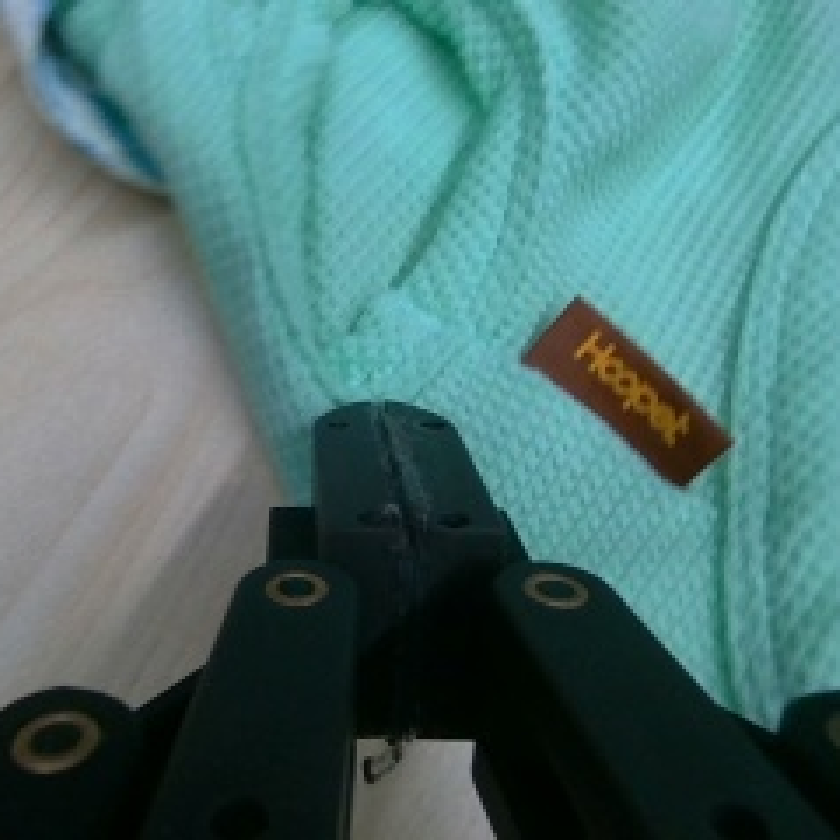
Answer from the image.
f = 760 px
longest side of the small brown woven label: 3 cm
